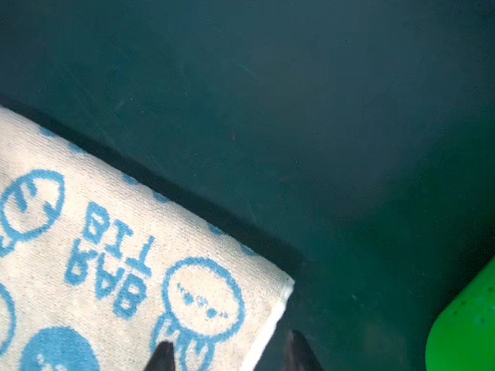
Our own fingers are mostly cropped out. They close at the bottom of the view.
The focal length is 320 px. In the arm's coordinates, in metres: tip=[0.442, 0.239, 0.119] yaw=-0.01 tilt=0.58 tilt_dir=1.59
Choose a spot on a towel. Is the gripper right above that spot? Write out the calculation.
Towel: at (5, 274)
Going straight down, the gripper lands at: (215, 287)
Gap right in the picture: about -0.125 m
Gap up in the picture: about 0.006 m
Picture right, in the arm's axes = (cos(yaw), sin(yaw)) = (cos(-0.01), sin(-0.01)) = (1.000, -0.010)
Picture up, in the arm's axes = (-sin(yaw), cos(yaw)) = (0.010, 1.000)
Move = gap right * picture right + gap up * picture up = -0.125 * (1.000, -0.010) + 0.006 * (0.010, 1.000) = (-0.125, 0.007) m
Target = tip + move = (0.442, 0.239) + (-0.125, 0.007) = (0.317, 0.246) m
Length of the move = sqrt((-0.125)^2 + 0.007^2) = 0.125 m
Lined up (within 0.02 m)? 0.125 >= 0.02, so no
